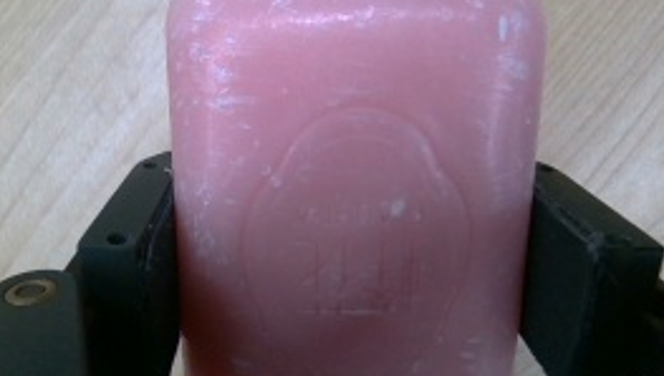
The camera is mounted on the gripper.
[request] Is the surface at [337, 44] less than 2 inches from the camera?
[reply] nope
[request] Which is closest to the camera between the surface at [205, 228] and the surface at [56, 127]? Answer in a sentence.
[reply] The closer one is the surface at [205, 228].
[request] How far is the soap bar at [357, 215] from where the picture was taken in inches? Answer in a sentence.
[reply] It's 2.6 inches away.
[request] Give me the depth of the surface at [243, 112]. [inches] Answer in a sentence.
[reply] I'd estimate 2.5 inches.
